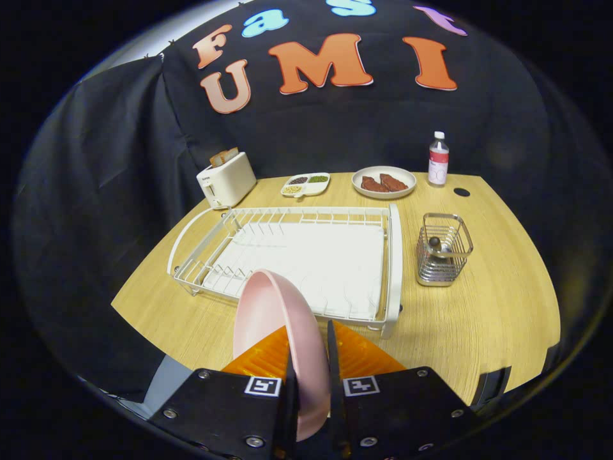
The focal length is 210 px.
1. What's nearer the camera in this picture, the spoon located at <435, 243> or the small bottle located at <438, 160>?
the spoon
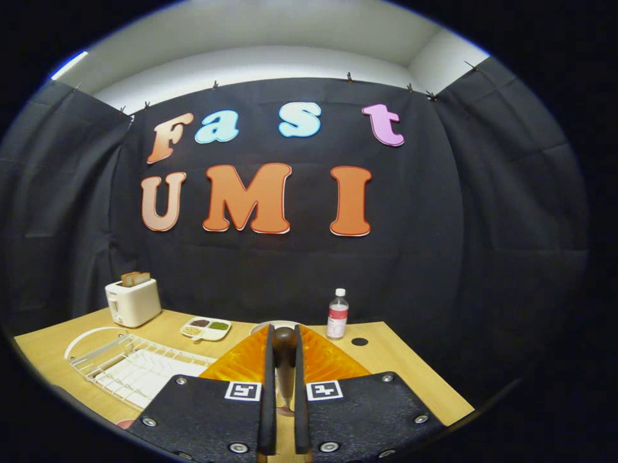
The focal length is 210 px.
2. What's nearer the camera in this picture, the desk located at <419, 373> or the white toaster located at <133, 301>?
the desk
